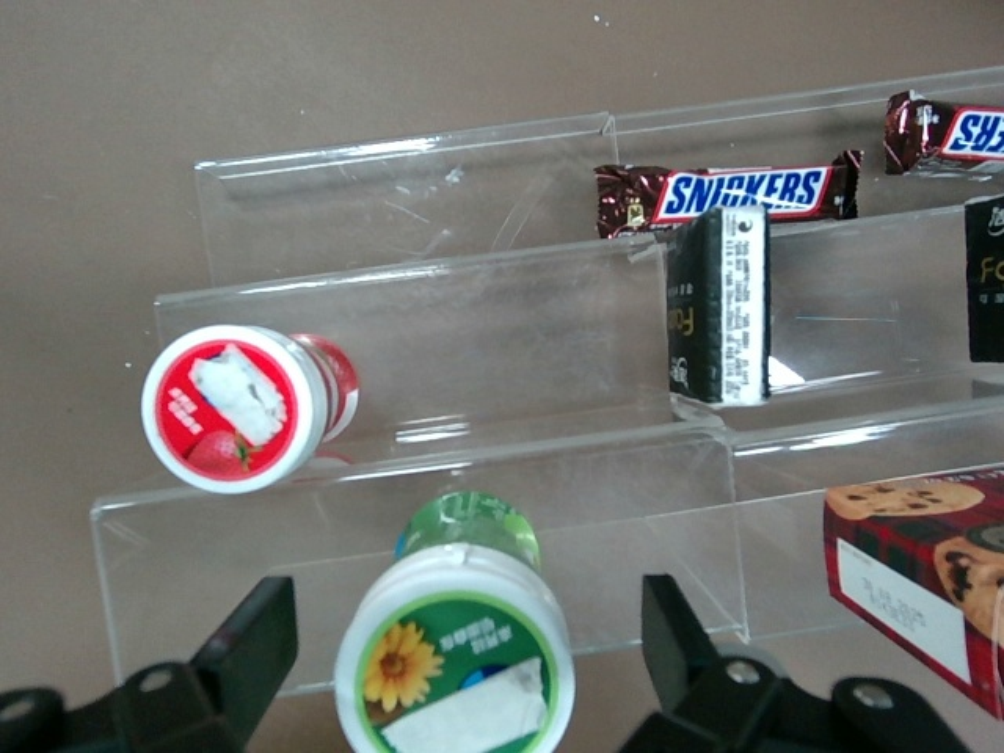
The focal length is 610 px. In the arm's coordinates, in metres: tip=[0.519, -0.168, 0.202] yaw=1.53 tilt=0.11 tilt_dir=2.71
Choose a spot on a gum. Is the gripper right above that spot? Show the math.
Gum: at (455, 651)
Going straight down, the gripper lands at: (471, 584)
Gap right in the image ≈ -0.003 m
Gap up in the image ≈ -0.008 m
Image right, in the arm's axes = (cos(yaw), sin(yaw)) = (cos(1.53), sin(1.53)) = (0.041, 0.999)
Image up, in the arm's axes = (-sin(yaw), cos(yaw)) = (-0.999, 0.041)
Move = gap right × image right + gap up × image up = -0.003 × (0.041, 0.999) + (-0.008) × (-0.999, 0.041) = (0.008, -0.003) m
New position = tip + move = (0.519, -0.168) + (0.008, -0.003) = (0.527, -0.171) m
Distance to move = √(0.008² + (-0.003)²) = 0.009 m
Lined up (within 0.02 m)? 0.009 < 0.02, so yes
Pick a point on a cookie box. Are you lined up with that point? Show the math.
Cookie box: at (926, 573)
Going straight down, the gripper lands at: (471, 584)
Gap right in the image ≈ 0.124 m
Gap up in the image ≈ -0.004 m
Image right, in the arm's axes = (cos(yaw), sin(yaw)) = (cos(1.53), sin(1.53)) = (0.041, 0.999)
Image up, in the arm's axes = (-sin(yaw), cos(yaw)) = (-0.999, 0.041)
Move = gap right × image right + gap up × image up = 0.124 × (0.041, 0.999) + (-0.004) × (-0.999, 0.041) = (0.009, 0.124) m
New position = tip + move = (0.519, -0.168) + (0.009, 0.124) = (0.528, -0.044) m
Distance to move = √(0.009² + 0.124²) = 0.124 m
Lined up (within 0.02 m)? 0.124 ≥ 0.02, so no
